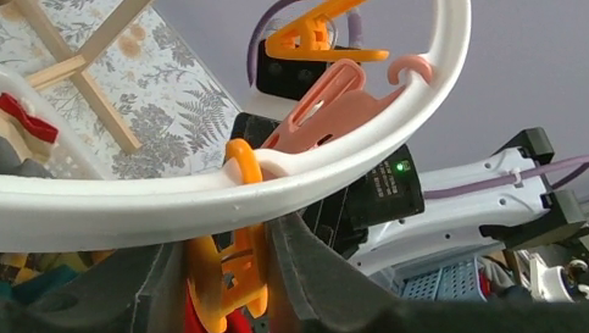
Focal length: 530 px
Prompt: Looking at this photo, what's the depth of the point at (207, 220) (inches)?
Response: 4.1 in

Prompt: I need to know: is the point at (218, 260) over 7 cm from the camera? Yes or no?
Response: Yes

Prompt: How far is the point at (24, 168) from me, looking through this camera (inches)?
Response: 17.5 in

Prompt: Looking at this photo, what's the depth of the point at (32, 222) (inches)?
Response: 3.4 in

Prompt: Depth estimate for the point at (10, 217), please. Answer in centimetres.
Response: 8.5 cm

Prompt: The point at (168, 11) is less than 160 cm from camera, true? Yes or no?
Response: Yes

